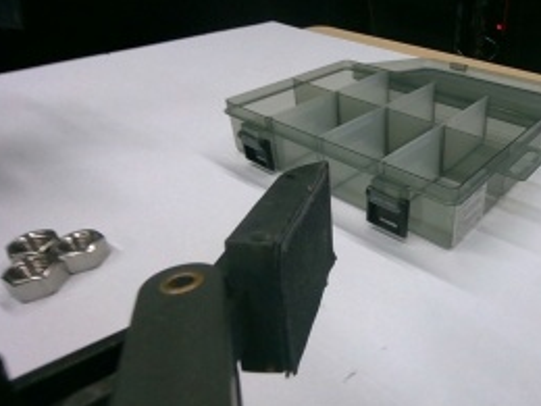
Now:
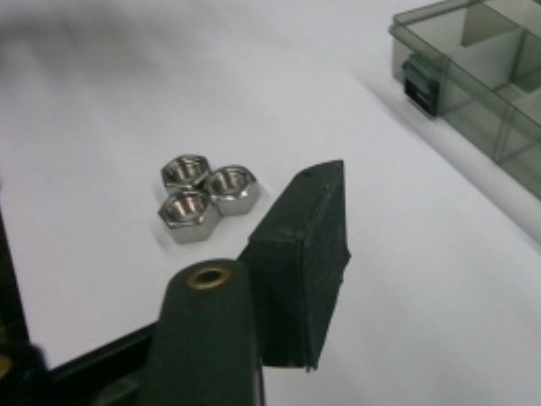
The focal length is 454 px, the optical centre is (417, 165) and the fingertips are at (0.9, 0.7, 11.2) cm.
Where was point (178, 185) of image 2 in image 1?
[24, 253]
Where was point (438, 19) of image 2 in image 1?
[269, 99]
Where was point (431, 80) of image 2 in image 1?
[261, 138]
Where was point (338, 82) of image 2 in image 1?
[188, 162]
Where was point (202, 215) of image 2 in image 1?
[48, 271]
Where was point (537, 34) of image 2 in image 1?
[347, 94]
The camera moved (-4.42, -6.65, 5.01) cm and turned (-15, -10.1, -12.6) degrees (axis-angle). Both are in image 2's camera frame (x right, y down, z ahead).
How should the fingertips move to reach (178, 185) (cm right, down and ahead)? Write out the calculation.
Match in image 1: (24, 253)
Lens distortion: small
With the camera's turn undone = (24, 253) rotated by (15, 10.1, 12.6) degrees = (148, 61)
Parallax in y = 61 - 185 = -124 px
Pixels from centre = 61 - 165 = -104 px
Depth = (focal length * move down - pixels from centre * move ahead) / parallax = (454 * (-6.65) - (-104) * 5.01) / (-124) = (-3019.1 - (-521.04)) / (-124) = -2498.06 / (-124) = 20.1 cm
Right of the camera = (x - centre x) * depth / focal length = (178 - 417) * 20.1 / 454 = -10.6 cm
Down from the camera = (y - centre y) * depth / focal length = (185 - 165) * 20.1 / 454 = 0.9 cm
From the fingertips = (right, down, depth) - fingertips = (-10.6, 0.9, 20.1) - (0.9, 0.7, 11.2) = (-11.5, 0.2, 8.9) cm
Between the fingers? no
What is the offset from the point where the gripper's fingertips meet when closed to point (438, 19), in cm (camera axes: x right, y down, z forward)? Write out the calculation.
Match in image 1: (269, 99)
Lens distortion: small
With the camera's turn undone = (269, 99) rotated by (15, 10.1, 12.6) degrees = (377, -49)
Parallax in y = -49 - 19 = -68 px
Pixels from centre = -49 - 165 = -214 px
Depth = (focal length * move down - pixels from centre * move ahead) / parallax = (454 * (-6.65) - (-214) * 5.01) / (-68) = (-3019.1 - (-1072.14)) / (-68) = -1946.96 / (-68) = 28.6 cm
Right of the camera = (x - centre x) * depth / focal length = (438 - 417) * 28.6 / 454 = 1.3 cm
Down from the camera = (y - centre y) * depth / focal length = (19 - 165) * 28.6 / 454 = -9.2 cm
From the fingertips = (right, down, depth) - fingertips = (1.3, -9.2, 28.6) - (0.9, 0.7, 11.2) = (0.4, -9.9, 17.4) cm
Between the fingers? no
